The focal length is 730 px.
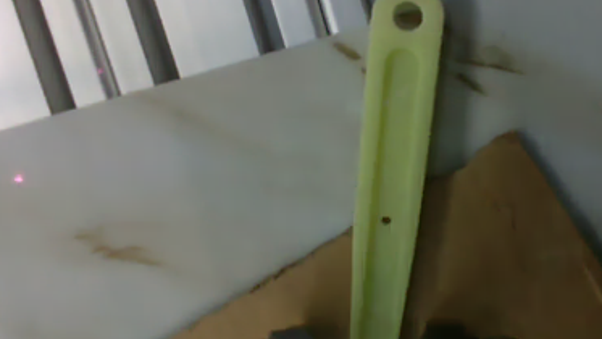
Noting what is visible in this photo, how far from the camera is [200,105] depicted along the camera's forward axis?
0.267 meters

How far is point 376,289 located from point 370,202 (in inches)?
1.28

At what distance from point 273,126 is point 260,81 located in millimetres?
17

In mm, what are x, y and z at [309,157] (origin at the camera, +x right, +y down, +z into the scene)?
(3, -4, 264)

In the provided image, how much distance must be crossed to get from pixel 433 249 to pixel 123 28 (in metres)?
0.136

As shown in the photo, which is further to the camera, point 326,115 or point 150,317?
point 150,317

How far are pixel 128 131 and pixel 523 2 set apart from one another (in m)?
0.148

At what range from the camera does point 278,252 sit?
272 mm

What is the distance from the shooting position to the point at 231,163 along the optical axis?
26.9cm

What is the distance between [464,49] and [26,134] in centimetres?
16.2

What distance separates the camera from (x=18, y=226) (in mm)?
287

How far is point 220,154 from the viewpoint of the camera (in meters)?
0.269

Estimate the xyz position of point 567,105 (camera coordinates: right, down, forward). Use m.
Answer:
(0.093, -0.022, 0.245)

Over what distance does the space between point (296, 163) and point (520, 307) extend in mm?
95

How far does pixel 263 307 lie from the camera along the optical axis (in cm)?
27.3

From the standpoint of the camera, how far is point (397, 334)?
261 mm

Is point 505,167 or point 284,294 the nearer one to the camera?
point 505,167

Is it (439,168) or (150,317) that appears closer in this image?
(439,168)

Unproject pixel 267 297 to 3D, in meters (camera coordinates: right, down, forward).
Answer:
(-0.012, 0.047, 0.272)

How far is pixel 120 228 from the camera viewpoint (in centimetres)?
28.1

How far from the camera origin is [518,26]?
243mm
